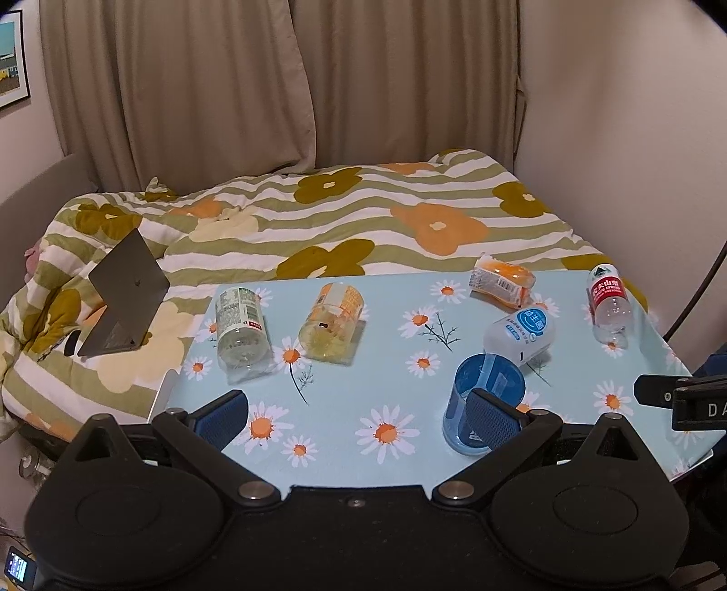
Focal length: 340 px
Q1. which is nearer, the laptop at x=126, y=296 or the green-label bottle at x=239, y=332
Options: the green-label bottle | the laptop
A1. the green-label bottle

